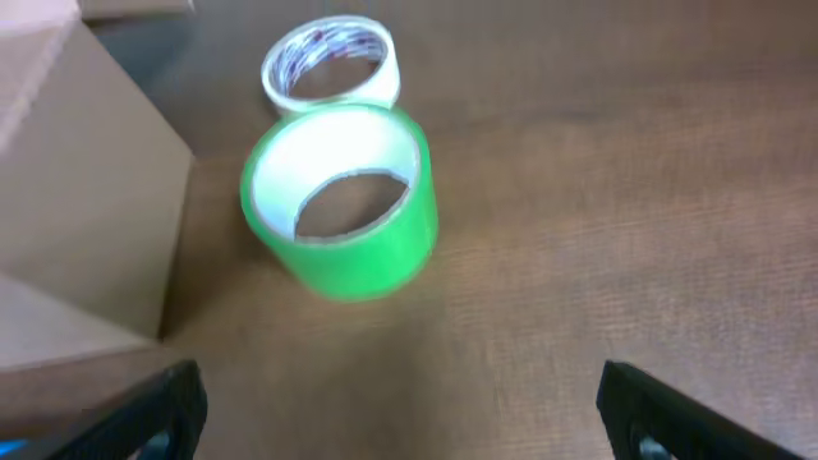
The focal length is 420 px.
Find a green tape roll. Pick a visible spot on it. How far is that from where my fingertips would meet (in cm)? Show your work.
Where the fingertips would meet: at (404, 380), depth ≈ 9.5 cm
Green tape roll: at (348, 139), depth ≈ 22.9 cm
Ahead = object depth − fingertip depth = 22.9 − 9.5 = 13.4 cm
Right of the fingertips ≈ -3.1 cm
Down from the fingertips ≈ -8.4 cm
Total distance = √(ahead² + right² + down²) = √(13.4² + (-3.1)² + (-8.4)²) = 16.1 cm
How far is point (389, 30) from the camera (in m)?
0.32
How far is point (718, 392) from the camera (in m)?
0.17
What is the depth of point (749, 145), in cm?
22.4
